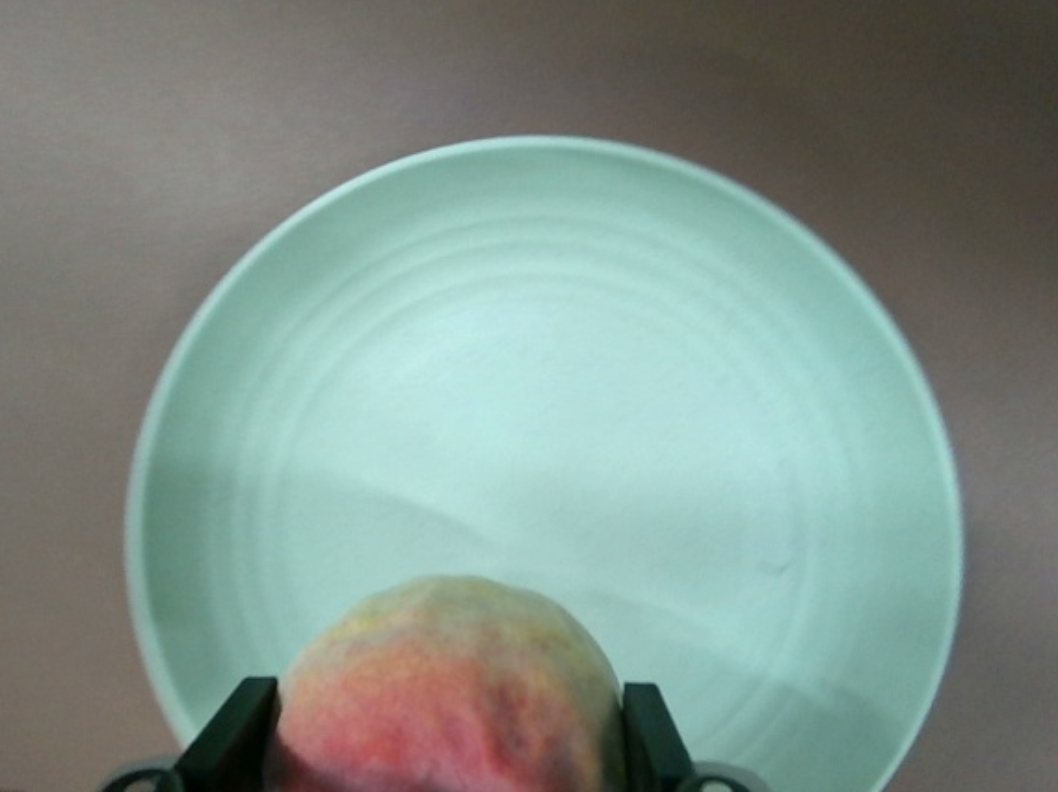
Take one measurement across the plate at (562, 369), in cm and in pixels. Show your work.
True size ≈ 21.9 cm
Edges: (150, 410), (960, 512)
Size in pixels = √((960 − 150)² + (512 − 410)²) = 816 px
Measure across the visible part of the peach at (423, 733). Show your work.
True size ≈ 6.5 cm
Edges: (276, 733), (620, 733)
Size in pixels = 620 − 276 = 344 px
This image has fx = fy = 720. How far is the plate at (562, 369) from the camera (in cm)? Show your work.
Distance from the camera = focal length × true size ÷ size in pixels = 720 × 21.9 ÷ 816 = 19.3 cm
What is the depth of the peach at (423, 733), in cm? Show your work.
Distance from the camera = focal length × true size ÷ size in pixels = 720 × 6.5 ÷ 344 = 13.6 cm
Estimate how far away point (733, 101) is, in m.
0.200
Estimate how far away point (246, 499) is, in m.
0.212
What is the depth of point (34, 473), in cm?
23.1
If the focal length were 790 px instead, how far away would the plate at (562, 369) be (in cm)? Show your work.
Distance from the camera = focal length × true size ÷ size in pixels = 790 × 21.9 ÷ 816 = 21.2 cm
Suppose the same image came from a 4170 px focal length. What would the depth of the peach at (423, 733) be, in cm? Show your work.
Distance from the camera = focal length × true size ÷ size in pixels = 4170 × 6.5 ÷ 344 = 78.8 cm
